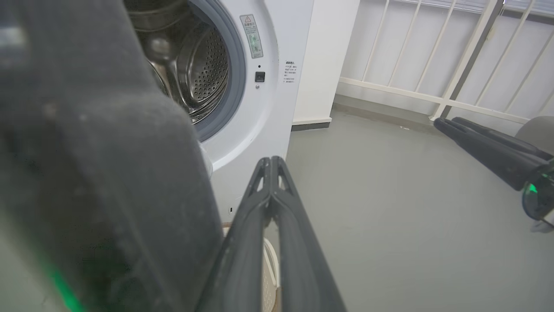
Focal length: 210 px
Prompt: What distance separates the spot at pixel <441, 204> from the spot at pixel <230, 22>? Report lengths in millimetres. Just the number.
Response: 1071

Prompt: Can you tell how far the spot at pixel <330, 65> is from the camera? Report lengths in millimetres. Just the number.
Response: 1221

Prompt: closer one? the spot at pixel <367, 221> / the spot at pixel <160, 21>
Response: spot at pixel <160, 21>

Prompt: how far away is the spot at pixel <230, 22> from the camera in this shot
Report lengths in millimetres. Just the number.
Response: 402

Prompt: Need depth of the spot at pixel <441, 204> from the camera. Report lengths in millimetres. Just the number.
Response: 909

